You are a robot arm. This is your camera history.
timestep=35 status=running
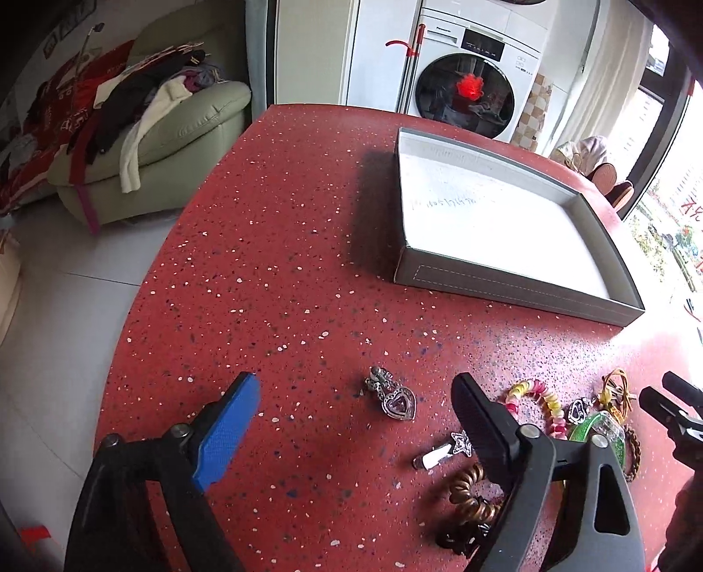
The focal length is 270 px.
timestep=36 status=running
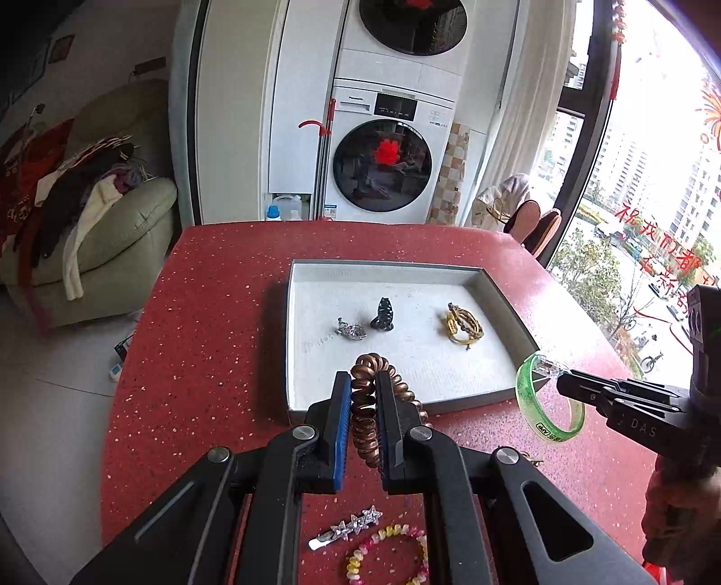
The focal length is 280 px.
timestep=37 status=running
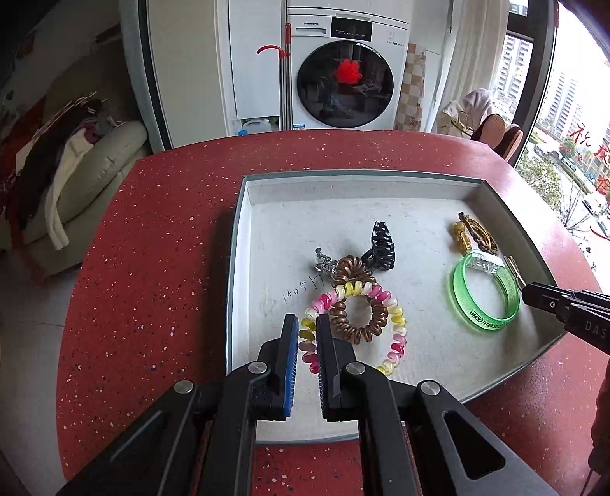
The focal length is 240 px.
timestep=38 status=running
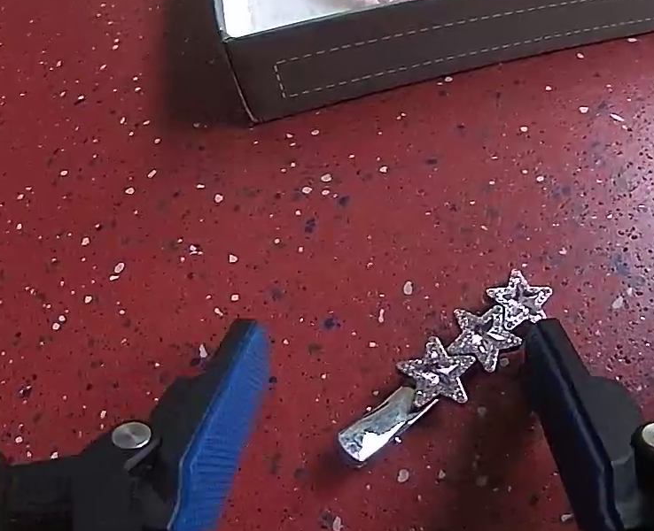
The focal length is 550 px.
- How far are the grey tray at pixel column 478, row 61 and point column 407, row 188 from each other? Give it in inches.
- 2.1 in.
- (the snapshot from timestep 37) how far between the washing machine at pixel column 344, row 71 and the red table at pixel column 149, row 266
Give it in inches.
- 46.6 in.
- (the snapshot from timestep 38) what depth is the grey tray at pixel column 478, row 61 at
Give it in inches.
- 6.5 in.
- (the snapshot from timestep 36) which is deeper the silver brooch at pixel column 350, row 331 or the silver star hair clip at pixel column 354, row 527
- The silver brooch.
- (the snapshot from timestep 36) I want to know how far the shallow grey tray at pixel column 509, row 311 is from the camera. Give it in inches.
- 13.9 in.
